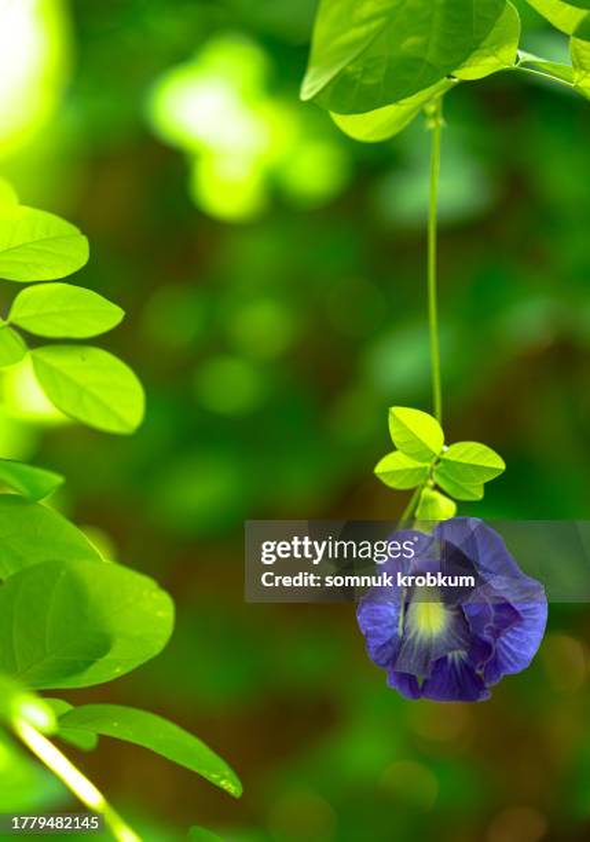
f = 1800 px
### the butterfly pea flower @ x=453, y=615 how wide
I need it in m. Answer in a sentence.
The width across the butterfly pea flower @ x=453, y=615 works out to 0.041 m.

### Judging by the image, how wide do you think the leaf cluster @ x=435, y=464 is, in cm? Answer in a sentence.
The leaf cluster @ x=435, y=464 is approximately 2.5 cm in width.

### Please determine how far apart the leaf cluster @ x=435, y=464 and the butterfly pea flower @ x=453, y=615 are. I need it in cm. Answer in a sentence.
The Euclidean distance from the leaf cluster @ x=435, y=464 to the butterfly pea flower @ x=453, y=615 measures 3.6 cm.

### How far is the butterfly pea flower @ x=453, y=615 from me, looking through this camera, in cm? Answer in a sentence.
From the lens, the butterfly pea flower @ x=453, y=615 is about 40.9 cm away.

